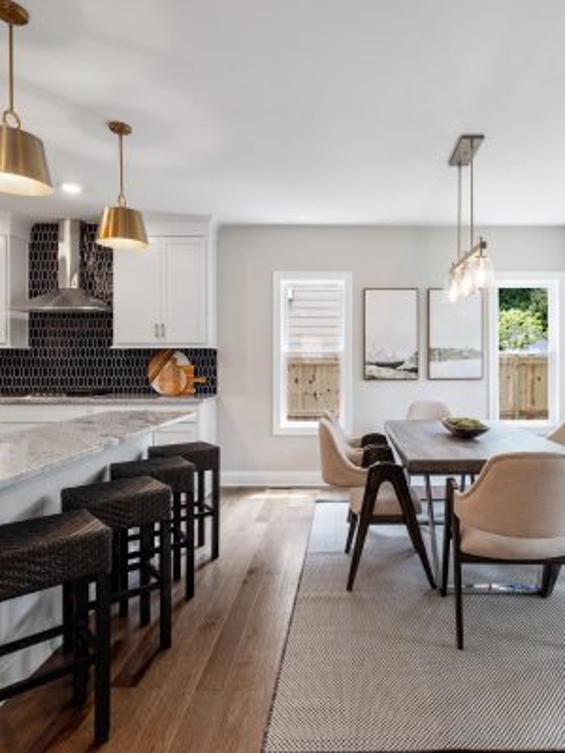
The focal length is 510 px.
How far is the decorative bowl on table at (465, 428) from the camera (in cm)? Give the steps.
Edge pixels: (442, 423), (489, 428)
Physical size ≈ 29.5 cm
Size in the image = √((489 − 442)² + (428 − 423)²) = 47 px
Distance from the camera = focal length × physical size / size in the image = 510 × 29.5 / 47 = 320.1 cm
